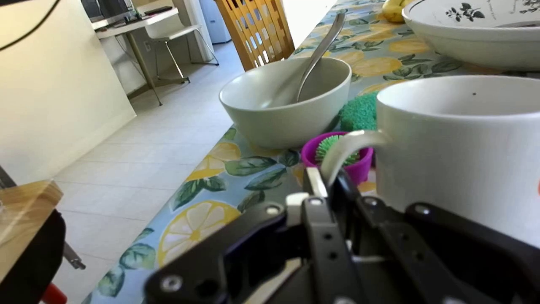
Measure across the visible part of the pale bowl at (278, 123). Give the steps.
Real size ≈ 12.4 cm
Edges: (225, 108), (348, 98)
Apparent size = √((348 - 225)² + (108 - 98)²) = 123 px
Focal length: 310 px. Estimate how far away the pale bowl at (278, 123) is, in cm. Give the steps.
Depth = focal length × real size / apparent size = 310 × 12.4 / 123 = 31.3 cm
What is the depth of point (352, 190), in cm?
14.1
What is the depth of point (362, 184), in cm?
25.5
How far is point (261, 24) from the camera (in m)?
1.106
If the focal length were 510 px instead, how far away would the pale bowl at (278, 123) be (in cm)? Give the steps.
Depth = focal length × real size / apparent size = 510 × 12.4 / 123 = 51.4 cm
